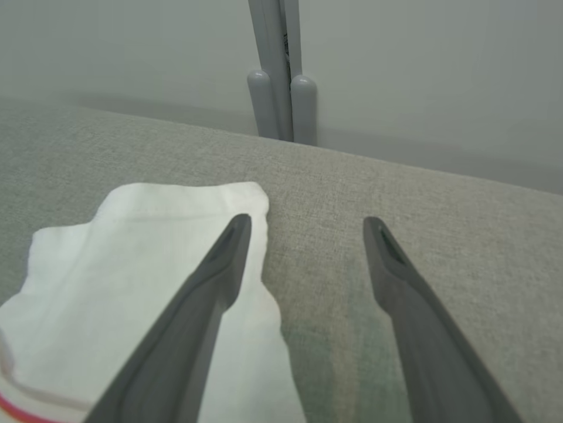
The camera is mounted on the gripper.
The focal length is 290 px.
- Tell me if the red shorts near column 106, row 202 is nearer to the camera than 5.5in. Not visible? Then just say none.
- none
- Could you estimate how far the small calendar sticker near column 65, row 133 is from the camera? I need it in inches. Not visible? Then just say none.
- none
- Check whether the camera can see a grey upright post.
- yes
- From the camera's point of view, which is nearer: the point at column 562, row 232 or the point at column 548, row 311?
- the point at column 548, row 311
